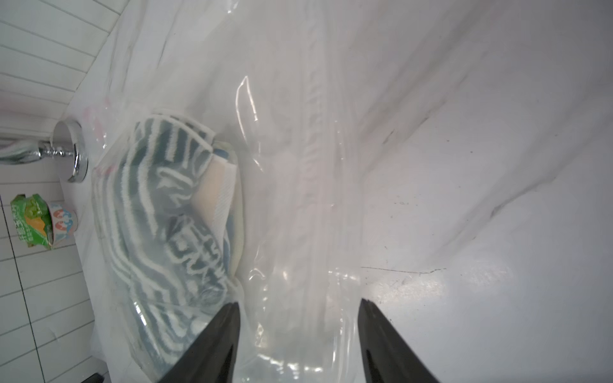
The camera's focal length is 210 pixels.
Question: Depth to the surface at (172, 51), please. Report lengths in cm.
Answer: Estimated at 35.5 cm.

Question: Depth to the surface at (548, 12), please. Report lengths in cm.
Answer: Estimated at 15.8 cm.

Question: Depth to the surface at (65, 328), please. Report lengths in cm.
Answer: Estimated at 57.7 cm.

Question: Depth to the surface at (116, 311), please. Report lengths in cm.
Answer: Estimated at 51.4 cm.

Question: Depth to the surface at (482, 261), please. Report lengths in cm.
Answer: Estimated at 18.7 cm.

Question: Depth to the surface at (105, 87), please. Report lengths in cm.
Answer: Estimated at 46.7 cm.

